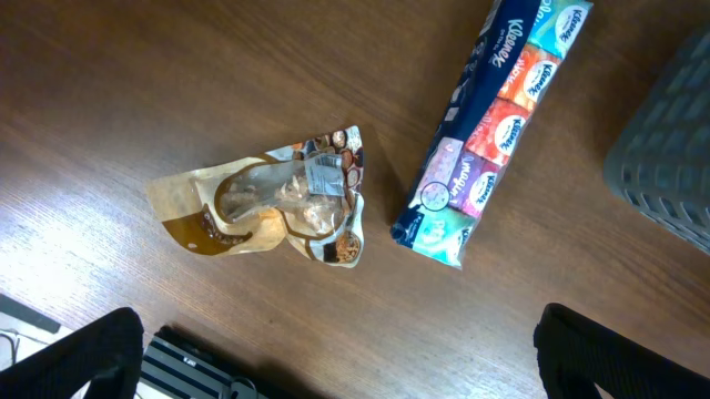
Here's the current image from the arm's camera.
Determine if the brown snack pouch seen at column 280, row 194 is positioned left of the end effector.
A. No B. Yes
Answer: B
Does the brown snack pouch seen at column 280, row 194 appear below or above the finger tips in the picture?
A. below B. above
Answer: B
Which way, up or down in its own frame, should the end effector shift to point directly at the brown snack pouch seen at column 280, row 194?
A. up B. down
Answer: B
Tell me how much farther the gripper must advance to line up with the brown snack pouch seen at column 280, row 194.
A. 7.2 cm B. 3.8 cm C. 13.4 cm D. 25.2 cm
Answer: D
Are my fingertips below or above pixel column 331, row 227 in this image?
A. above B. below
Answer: B
